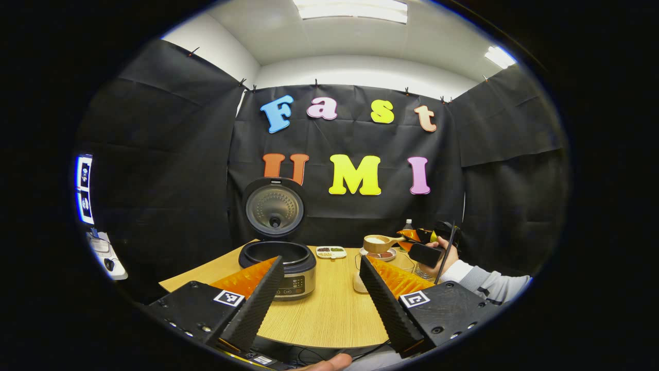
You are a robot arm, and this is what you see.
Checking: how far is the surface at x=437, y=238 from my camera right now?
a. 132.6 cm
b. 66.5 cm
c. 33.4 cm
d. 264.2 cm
c

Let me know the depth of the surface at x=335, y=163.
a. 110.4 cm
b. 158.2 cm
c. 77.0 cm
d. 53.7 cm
a

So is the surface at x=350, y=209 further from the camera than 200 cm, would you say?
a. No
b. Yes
a

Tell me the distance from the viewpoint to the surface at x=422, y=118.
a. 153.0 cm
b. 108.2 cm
b

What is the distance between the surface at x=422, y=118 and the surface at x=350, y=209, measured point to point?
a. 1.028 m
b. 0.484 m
a

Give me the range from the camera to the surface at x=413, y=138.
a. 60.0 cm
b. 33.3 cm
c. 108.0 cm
c

